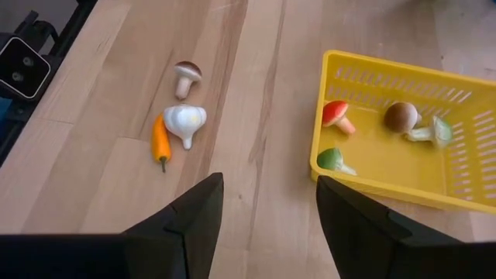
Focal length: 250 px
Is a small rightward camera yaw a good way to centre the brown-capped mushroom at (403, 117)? yes
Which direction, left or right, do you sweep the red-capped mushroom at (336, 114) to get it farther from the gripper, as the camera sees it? right
